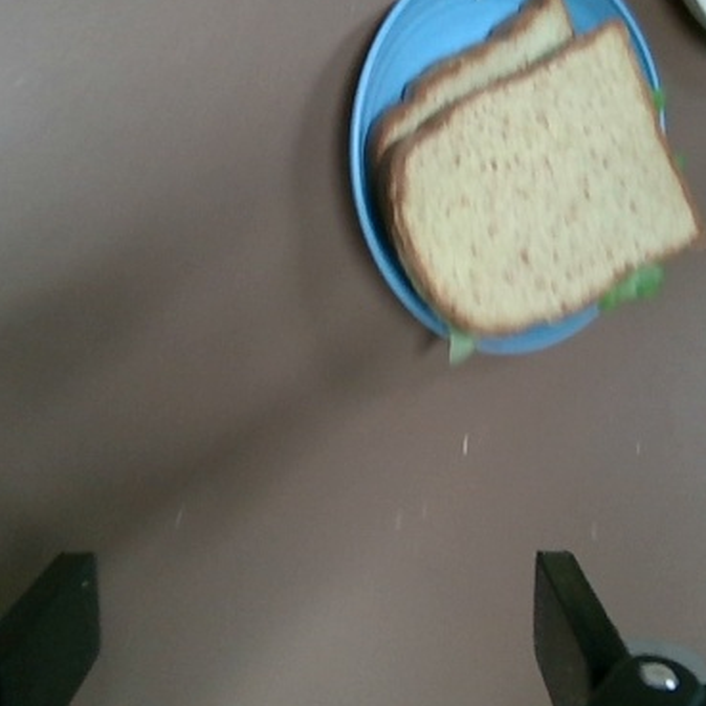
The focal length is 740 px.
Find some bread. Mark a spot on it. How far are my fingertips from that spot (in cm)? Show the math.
Where the fingertips would meet: pixel (319, 567), depth ≈ 16.4 cm
Bread: pixel (540, 188), depth ≈ 34.9 cm
Ahead = object depth - fingertip depth = 34.9 - 16.4 = 18.5 cm
Right of the fingertips ≈ 9.3 cm
Down from the fingertips ≈ -10.9 cm
Total distance = sqrt(ahead^2 + right^2 + down^2) = sqrt(18.5^2 + 9.3^2 + (-10.9)^2) = 23.4 cm
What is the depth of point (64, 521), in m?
0.309
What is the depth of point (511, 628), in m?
0.445
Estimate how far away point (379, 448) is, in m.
0.382
